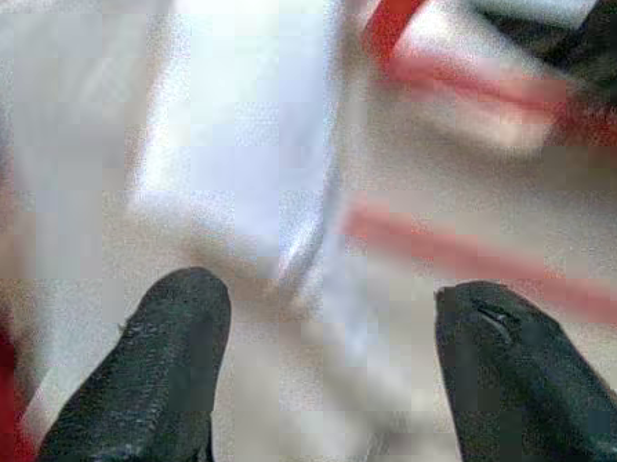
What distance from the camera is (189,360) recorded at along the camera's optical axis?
0.07m

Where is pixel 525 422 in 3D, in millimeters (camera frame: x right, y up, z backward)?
(26, -23, -66)

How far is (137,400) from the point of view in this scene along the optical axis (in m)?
0.06

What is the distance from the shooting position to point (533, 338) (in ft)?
0.24

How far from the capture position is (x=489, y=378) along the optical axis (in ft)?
0.25

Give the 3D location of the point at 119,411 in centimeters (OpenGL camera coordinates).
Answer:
(-2.1, -2.0, -6.0)

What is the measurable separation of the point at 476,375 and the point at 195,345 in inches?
1.59

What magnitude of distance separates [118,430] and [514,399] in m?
0.05

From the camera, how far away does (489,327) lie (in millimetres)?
78

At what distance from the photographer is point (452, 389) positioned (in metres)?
0.10

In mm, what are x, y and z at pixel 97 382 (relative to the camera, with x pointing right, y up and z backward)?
(-25, -18, -65)

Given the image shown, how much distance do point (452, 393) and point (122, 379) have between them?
0.06 meters

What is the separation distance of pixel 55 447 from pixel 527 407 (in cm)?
5.3

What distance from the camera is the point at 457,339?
0.09 meters

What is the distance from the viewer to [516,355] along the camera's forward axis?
0.07 meters

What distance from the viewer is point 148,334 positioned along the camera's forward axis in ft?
0.24

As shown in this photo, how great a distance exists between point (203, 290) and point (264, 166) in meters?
0.06

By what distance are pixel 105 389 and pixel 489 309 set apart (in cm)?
5.4
